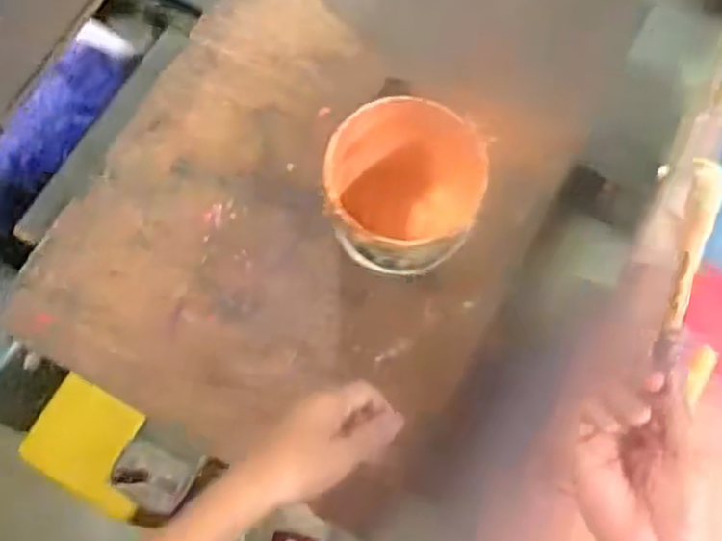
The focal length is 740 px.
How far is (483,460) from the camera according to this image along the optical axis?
2.340ft

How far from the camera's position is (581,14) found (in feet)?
2.514

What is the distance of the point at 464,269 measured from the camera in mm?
687

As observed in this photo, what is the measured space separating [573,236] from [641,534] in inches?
13.94

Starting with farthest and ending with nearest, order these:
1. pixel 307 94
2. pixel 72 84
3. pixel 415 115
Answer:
pixel 72 84 > pixel 307 94 > pixel 415 115

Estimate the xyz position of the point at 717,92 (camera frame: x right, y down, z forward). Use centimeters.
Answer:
(33.7, -16.8, 70.0)

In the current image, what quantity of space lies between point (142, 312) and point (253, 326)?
10.2cm

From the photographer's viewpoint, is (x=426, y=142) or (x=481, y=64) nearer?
(x=426, y=142)

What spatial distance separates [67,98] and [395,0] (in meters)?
0.889

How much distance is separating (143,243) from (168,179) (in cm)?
6.5

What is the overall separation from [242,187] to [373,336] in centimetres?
20.4

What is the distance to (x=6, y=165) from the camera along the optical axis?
1.323m

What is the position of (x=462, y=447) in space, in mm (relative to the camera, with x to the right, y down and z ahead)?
(96, 167, 703)

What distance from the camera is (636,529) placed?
42.7 centimetres

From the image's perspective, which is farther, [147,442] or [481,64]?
[481,64]

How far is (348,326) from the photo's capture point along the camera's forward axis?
0.671m

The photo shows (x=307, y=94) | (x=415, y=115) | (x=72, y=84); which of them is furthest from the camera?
(x=72, y=84)

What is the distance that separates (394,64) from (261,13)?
0.146 meters

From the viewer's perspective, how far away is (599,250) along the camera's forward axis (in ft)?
2.372

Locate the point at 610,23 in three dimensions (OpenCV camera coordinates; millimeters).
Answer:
(256, -253, 760)

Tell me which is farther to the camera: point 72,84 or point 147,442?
point 72,84

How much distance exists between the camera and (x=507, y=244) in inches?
27.75

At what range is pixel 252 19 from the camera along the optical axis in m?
0.760
